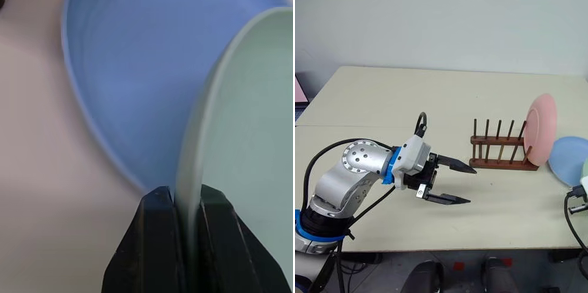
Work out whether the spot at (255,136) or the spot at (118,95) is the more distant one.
spot at (118,95)
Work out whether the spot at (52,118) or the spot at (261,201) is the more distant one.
spot at (52,118)
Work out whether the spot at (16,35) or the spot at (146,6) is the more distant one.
spot at (146,6)
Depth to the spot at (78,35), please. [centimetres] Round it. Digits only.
17
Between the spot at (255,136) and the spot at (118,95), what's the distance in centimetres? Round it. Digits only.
7
